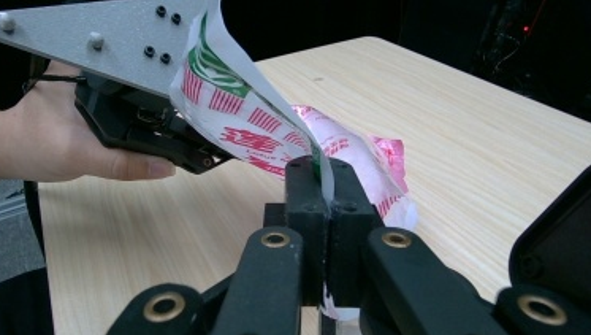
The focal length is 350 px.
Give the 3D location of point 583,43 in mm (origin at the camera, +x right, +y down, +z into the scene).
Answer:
(1164, -500, 1409)

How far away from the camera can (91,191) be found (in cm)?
32.7

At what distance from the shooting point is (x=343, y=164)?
4.41 inches

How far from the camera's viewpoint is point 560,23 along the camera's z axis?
1506mm

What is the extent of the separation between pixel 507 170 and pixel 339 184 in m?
0.344

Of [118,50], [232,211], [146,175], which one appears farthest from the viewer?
[232,211]

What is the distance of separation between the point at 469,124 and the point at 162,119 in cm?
37.9

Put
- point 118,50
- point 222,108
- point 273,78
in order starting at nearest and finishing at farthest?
1. point 222,108
2. point 118,50
3. point 273,78

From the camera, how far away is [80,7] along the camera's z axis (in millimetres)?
128

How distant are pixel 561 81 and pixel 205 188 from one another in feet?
5.747

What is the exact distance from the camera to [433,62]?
0.589 metres

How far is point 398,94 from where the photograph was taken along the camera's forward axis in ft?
1.616

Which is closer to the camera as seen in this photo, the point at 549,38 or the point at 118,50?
the point at 118,50

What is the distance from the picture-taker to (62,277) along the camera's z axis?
0.255 metres

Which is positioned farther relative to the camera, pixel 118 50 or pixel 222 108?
pixel 118 50

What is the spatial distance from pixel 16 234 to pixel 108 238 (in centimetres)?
109.9

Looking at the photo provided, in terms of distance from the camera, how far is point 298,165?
110mm

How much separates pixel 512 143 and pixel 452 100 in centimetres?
10.6

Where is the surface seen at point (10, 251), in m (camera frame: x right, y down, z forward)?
(-0.877, 0.259, 1.030)

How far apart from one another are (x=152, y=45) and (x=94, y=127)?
0.076 m

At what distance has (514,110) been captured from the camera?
0.464 metres

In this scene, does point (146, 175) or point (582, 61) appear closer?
point (146, 175)

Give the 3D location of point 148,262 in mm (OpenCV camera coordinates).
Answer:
(-116, 75, 267)
